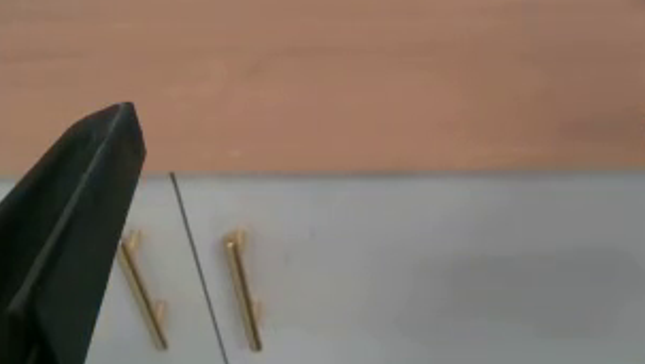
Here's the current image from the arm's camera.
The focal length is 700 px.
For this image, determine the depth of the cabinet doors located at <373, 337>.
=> Around 64.9 centimetres.
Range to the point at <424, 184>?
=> Around 48.3 centimetres.
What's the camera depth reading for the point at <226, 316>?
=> Around 62.7 centimetres.
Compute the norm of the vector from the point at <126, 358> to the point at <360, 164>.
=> Around 37.8 centimetres.
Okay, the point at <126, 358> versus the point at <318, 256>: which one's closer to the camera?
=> The point at <318, 256>.
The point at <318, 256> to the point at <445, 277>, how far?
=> Around 10.8 centimetres.
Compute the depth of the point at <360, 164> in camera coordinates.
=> Around 45.3 centimetres.
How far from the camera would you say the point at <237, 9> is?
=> Around 58.5 centimetres.
